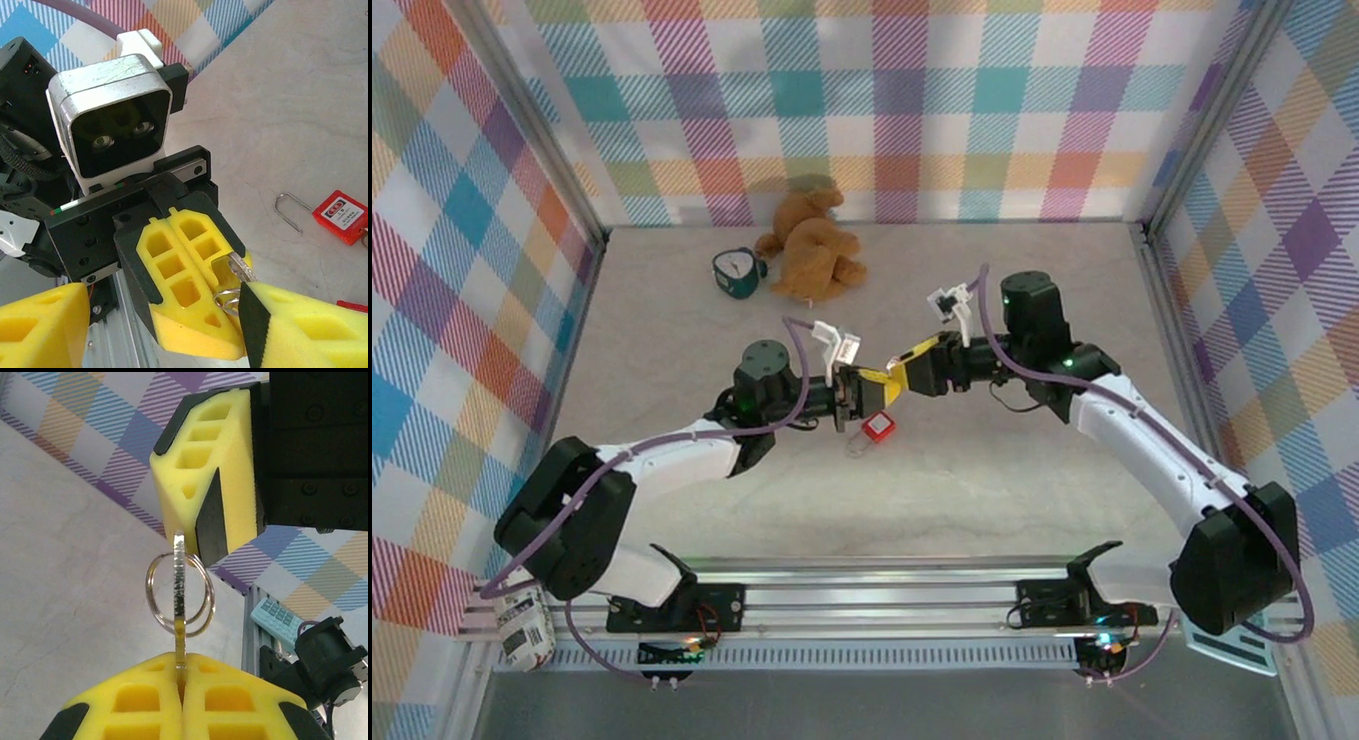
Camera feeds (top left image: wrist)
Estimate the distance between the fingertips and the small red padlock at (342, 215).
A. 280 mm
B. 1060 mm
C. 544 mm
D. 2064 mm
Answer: A
